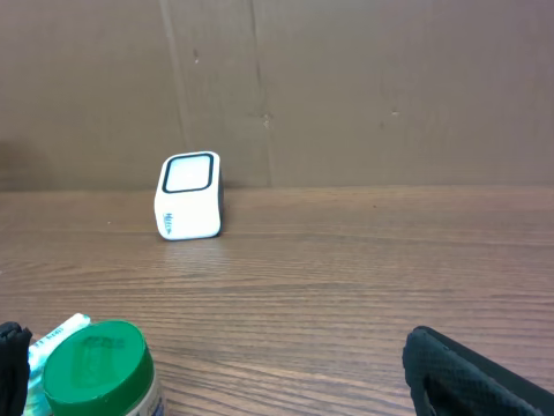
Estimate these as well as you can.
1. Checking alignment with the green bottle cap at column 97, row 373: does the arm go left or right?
left
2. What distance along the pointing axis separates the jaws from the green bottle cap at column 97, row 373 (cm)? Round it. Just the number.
9
